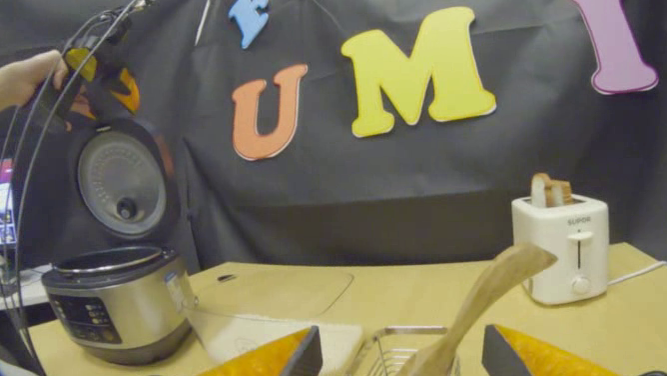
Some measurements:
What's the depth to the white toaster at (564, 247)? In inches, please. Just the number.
14.3
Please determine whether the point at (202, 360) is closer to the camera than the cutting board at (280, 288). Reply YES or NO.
YES
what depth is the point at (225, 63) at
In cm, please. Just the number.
115.2
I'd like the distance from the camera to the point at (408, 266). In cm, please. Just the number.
73.5
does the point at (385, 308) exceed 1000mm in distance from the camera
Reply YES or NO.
NO
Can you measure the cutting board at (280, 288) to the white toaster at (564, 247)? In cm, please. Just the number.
59.4
